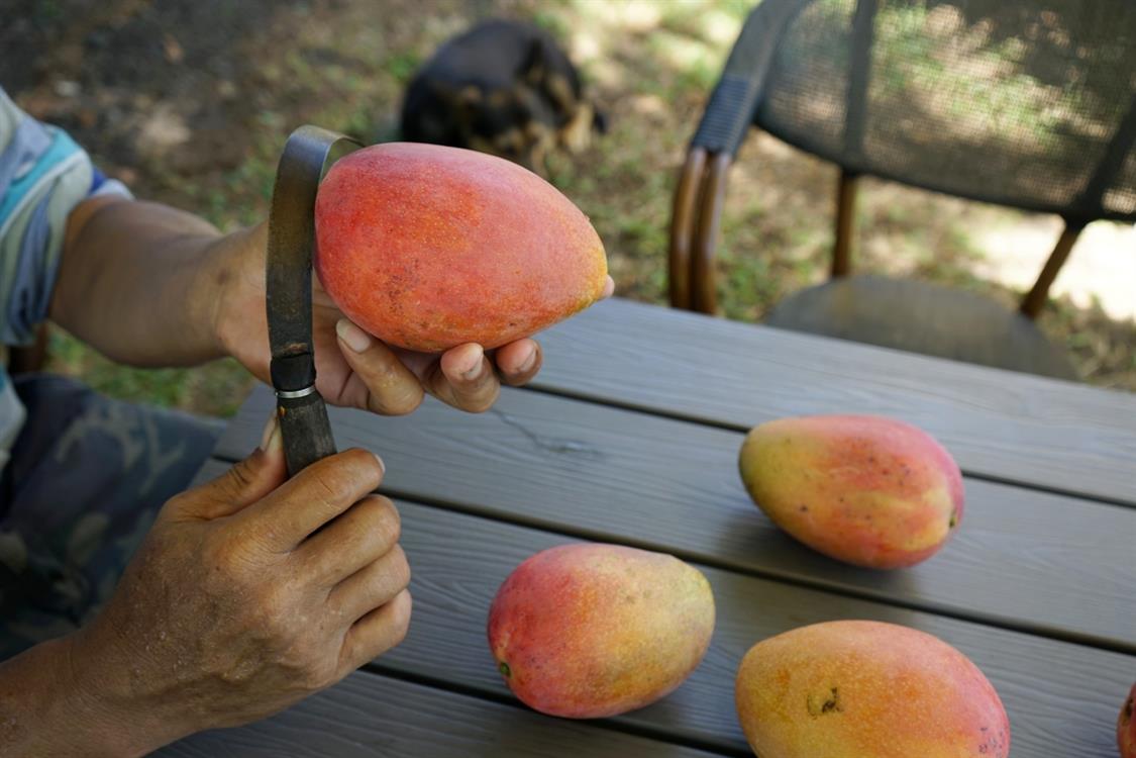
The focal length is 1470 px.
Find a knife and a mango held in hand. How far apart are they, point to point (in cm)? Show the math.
Knife: pixel (296, 293), depth ≈ 67.5 cm
Mango held in hand: pixel (451, 248), depth ≈ 69.2 cm
Gap in the image plane ≈ 7.3 cm
Depth gap = 69.2 - 67.5 = 1.7 cm
Distance = sqrt(gap in the image plane^2 + depth gap^2) = sqrt(7.3^2 + 1.7^2) = 7.5 cm
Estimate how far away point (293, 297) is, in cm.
67.5
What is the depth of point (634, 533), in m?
0.843
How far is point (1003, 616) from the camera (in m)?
0.815
